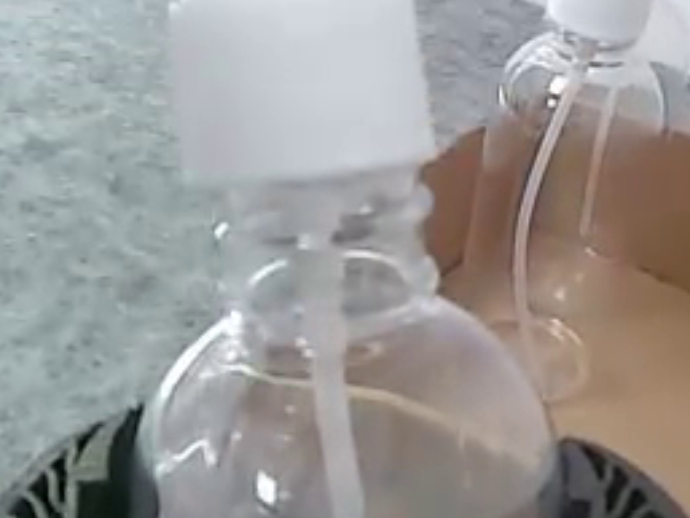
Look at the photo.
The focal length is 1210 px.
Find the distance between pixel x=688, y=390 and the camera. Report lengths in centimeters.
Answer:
Around 35.9 centimeters
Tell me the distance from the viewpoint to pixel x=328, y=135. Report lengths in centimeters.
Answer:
Around 10.1 centimeters
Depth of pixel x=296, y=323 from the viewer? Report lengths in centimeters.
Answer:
Around 11.3 centimeters
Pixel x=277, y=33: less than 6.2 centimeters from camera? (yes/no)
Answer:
No
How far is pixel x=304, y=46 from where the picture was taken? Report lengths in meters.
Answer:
Around 0.099 meters
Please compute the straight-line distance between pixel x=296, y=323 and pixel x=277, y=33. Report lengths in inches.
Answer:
Around 1.1 inches
